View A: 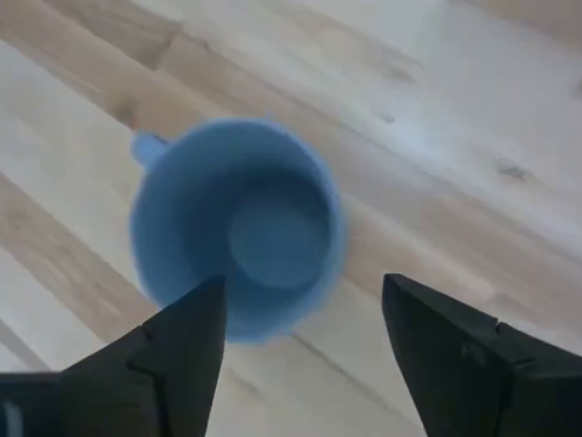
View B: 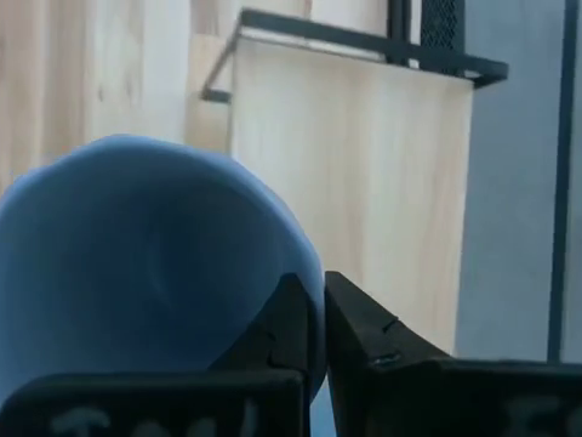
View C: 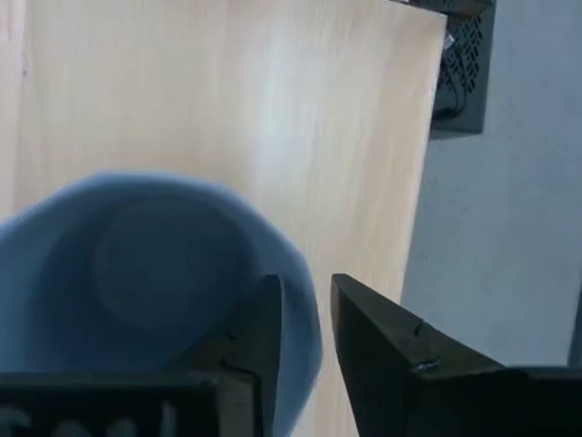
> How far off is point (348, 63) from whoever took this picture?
198 millimetres
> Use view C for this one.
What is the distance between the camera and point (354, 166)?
205 millimetres
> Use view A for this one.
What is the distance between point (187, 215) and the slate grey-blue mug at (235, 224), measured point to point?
59 millimetres
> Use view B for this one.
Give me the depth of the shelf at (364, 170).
299 millimetres
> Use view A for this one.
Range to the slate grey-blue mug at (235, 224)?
248 millimetres
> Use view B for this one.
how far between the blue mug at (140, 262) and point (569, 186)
2060 millimetres
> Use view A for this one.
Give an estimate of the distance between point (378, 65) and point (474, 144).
73 millimetres
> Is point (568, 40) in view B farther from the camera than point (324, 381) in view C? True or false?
True
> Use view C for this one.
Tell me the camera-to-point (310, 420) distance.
215 millimetres
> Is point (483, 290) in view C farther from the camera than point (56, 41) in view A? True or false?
True
